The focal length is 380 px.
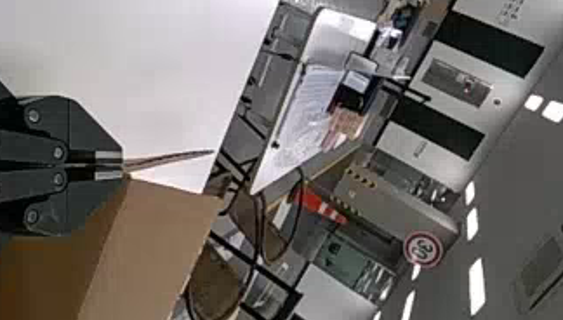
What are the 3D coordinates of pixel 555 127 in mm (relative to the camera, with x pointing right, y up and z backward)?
(4237, 497, -5873)

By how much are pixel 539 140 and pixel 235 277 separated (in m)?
6.399

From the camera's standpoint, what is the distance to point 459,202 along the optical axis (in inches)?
367.59

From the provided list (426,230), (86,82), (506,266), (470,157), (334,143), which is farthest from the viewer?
(470,157)

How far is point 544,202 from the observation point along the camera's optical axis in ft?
15.081

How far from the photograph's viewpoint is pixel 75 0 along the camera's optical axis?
0.286 meters

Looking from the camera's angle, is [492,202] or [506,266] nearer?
[506,266]

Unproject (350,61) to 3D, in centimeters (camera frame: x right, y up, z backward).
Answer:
(23.9, 34.4, -132.6)

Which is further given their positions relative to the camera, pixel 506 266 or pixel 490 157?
pixel 490 157

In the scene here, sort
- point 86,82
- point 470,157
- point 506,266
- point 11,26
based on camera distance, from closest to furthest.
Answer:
point 11,26 < point 86,82 < point 506,266 < point 470,157

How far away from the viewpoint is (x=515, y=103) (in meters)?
9.027

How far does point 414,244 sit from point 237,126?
3.122 m

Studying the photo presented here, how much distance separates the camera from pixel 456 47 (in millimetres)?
9423

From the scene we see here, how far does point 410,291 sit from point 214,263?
8029 millimetres

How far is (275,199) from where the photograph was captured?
15.342ft

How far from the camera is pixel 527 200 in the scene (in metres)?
5.169

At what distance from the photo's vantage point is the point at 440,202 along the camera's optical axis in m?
10.212

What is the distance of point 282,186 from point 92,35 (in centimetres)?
454.3

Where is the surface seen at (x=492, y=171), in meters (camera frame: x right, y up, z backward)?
(4.498, -0.245, -8.069)

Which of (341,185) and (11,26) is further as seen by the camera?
(341,185)

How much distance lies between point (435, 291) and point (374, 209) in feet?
6.803

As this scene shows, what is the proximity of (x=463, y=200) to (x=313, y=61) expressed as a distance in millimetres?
9320

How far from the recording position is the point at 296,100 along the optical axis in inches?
42.30
